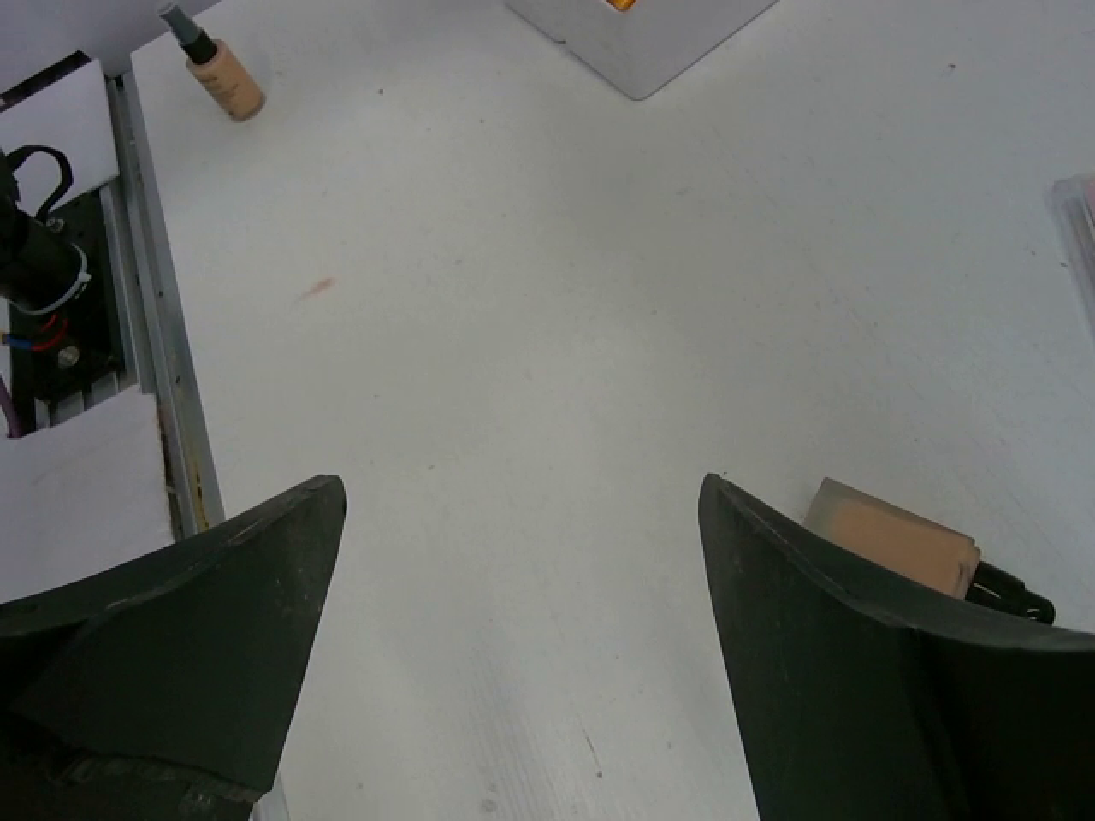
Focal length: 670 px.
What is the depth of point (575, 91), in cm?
48.4
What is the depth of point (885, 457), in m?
0.33
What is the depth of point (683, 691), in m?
0.31
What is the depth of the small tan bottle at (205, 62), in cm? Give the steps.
Actual span ≈ 3.4 cm
Edges: (193, 72), (227, 46)
Span in the image = √((227 - 193)² + (72 - 46)²) = 43 px
Depth = focal length · actual span / span in the image = 670 · 3.4 / 43 = 53.0 cm
